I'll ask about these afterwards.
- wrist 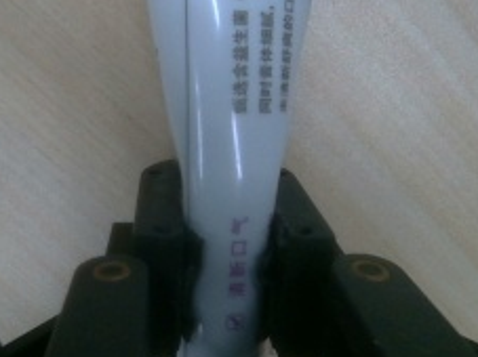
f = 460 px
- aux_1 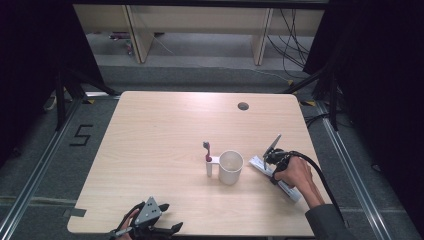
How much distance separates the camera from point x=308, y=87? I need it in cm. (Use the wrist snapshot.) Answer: 11.0 centimeters.
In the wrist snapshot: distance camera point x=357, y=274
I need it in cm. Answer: 7.5 centimeters.
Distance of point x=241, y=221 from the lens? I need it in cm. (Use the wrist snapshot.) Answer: 7.5 centimeters.
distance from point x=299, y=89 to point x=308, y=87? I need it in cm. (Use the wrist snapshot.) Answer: 0.2 centimeters.
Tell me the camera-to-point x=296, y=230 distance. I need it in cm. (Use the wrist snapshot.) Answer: 7.7 centimeters.
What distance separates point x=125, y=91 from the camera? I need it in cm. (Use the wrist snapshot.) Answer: 10.5 centimeters.
